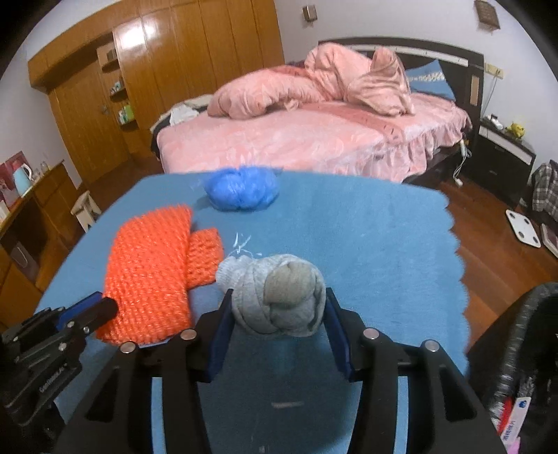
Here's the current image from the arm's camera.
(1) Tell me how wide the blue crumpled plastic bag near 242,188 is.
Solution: 5 centimetres
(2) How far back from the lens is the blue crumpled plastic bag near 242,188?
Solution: The depth is 24 centimetres.
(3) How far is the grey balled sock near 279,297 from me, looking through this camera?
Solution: Close to 9 centimetres.
